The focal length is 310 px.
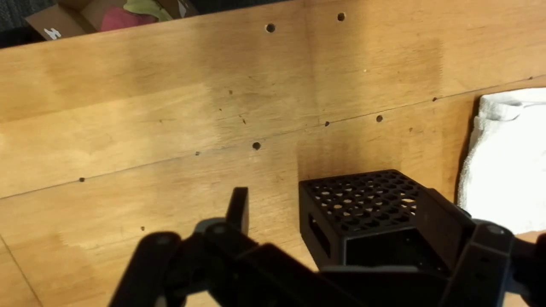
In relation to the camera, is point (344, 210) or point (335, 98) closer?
point (344, 210)

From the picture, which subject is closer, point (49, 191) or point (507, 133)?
point (49, 191)

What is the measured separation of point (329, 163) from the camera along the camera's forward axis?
0.404 m

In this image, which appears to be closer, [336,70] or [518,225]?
[336,70]

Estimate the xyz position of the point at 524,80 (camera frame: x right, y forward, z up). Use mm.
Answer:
(338, 423, 101)

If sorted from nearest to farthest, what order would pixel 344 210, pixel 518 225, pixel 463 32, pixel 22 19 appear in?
1. pixel 344 210
2. pixel 463 32
3. pixel 518 225
4. pixel 22 19

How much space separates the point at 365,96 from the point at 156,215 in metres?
0.295

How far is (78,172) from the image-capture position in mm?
349

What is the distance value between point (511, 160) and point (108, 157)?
0.523 metres

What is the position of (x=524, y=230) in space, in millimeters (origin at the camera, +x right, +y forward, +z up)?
(398, 498, -120)

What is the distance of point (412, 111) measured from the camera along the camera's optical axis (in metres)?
0.405

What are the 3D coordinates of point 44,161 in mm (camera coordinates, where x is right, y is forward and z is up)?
(-249, 339, -7)

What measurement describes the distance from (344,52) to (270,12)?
9.7 cm

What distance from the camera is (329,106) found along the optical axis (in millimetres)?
382

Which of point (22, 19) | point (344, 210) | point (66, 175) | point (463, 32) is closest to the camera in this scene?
point (344, 210)

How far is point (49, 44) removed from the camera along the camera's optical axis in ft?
1.012

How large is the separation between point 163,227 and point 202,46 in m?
0.221

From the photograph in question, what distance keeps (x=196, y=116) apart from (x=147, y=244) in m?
0.266

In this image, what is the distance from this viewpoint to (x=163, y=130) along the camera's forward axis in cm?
35.3

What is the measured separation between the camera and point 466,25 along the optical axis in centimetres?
38.5

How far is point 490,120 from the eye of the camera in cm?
39.5

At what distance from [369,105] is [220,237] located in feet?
1.069

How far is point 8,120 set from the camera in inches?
12.64
